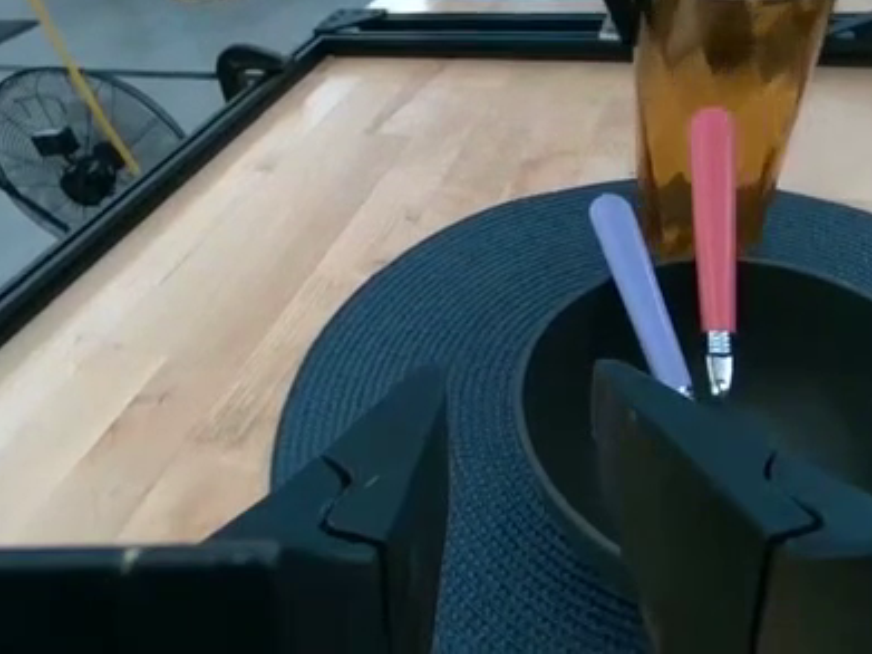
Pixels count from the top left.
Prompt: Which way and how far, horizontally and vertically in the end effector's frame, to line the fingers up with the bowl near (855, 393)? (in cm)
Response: 14.3 right / 8.5 down

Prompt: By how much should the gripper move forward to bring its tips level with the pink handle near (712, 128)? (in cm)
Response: 20.6

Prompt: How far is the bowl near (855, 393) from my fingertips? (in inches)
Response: 8.6

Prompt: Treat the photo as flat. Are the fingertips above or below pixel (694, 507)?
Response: above

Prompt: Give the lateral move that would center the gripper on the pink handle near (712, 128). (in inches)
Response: 3.9 right

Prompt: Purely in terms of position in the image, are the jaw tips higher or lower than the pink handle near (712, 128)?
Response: lower

